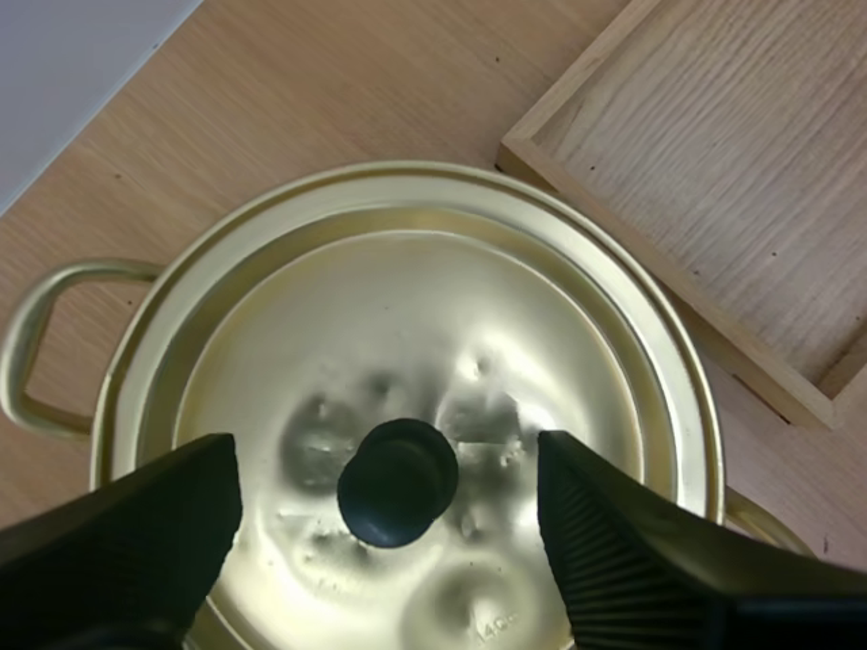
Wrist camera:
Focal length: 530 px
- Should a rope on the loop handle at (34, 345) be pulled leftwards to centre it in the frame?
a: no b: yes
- a
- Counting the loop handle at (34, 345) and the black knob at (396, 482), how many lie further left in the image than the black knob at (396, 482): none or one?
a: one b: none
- a
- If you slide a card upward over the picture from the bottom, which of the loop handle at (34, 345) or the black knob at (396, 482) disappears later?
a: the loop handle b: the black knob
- a
